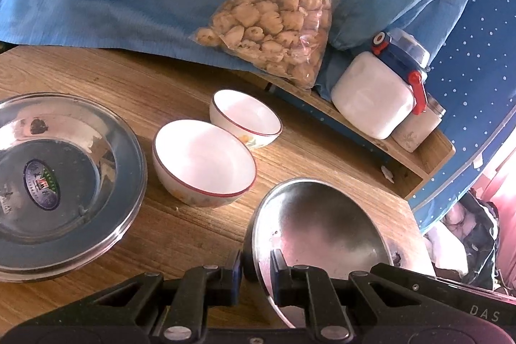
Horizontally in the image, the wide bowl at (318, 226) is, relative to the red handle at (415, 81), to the left.
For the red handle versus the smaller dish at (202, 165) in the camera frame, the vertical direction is up.
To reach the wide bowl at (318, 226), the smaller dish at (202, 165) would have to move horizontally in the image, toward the right.
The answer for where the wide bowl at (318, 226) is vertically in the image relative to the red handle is down.
